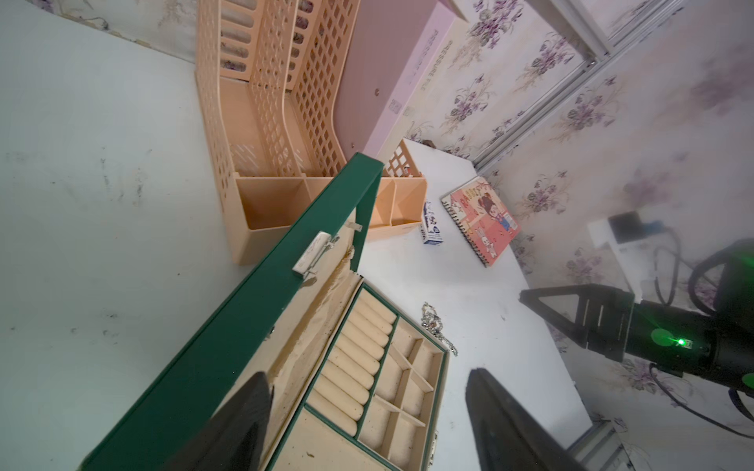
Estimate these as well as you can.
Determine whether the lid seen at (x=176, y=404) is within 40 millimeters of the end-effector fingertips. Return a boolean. False
